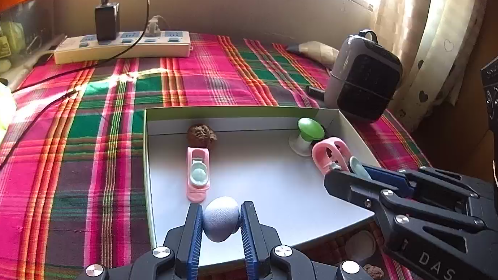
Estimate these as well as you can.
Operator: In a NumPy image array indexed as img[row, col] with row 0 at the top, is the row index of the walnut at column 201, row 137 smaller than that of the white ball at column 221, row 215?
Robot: Yes
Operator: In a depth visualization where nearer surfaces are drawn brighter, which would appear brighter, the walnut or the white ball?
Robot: The white ball
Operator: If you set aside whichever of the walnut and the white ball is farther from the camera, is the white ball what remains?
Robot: Yes
